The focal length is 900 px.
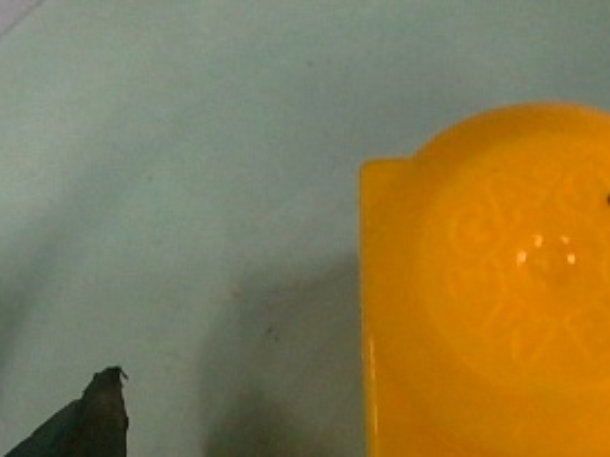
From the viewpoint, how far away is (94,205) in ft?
0.410

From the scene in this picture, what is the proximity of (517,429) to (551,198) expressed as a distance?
0.018 metres

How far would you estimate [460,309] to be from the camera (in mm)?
70

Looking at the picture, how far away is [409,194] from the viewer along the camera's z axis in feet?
0.238

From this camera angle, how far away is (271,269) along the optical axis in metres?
0.121

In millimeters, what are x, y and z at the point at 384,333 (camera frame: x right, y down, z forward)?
(7, 9, 73)

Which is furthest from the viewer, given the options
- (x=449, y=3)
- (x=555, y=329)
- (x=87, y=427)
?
(x=449, y=3)

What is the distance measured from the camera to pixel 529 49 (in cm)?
11.9

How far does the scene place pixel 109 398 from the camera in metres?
0.104

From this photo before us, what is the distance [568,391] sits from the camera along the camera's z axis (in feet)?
0.221

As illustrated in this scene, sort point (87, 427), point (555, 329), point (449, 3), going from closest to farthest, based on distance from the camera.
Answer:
point (555, 329), point (87, 427), point (449, 3)

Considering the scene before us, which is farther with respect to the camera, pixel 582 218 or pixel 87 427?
pixel 87 427

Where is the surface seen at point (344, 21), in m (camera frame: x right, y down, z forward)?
(0.006, -0.029, 0.125)

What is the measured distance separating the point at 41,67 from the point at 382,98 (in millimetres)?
45

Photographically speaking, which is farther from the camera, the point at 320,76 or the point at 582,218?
the point at 320,76

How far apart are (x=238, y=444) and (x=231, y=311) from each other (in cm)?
1.7

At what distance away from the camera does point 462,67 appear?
0.396 ft

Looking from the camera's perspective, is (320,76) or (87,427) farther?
(320,76)

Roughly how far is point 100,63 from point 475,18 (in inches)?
1.99

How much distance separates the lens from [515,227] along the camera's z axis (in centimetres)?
7.0

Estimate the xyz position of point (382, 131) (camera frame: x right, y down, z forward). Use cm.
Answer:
(1.1, -1.3, 12.1)
